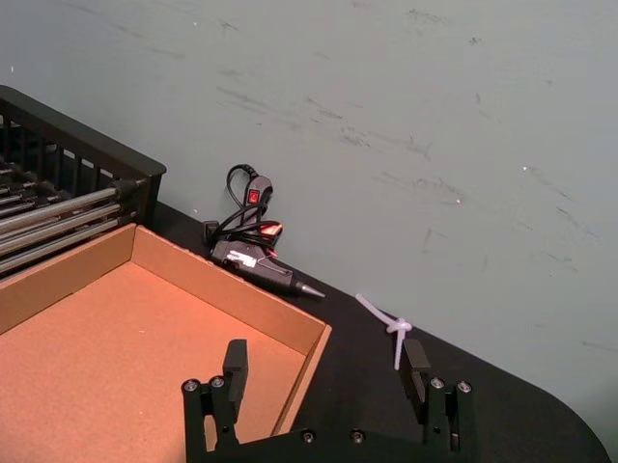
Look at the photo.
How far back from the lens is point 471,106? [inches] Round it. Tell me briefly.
Close to 13 inches.
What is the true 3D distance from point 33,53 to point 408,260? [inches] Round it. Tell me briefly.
Roughly 20 inches.
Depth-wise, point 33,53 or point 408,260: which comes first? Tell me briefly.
Point 408,260, it seems.
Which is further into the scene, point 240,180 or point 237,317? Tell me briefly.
Point 240,180 is further away.
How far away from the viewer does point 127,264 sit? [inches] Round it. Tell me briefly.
14 inches.
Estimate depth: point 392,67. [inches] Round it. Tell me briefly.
About 13 inches.
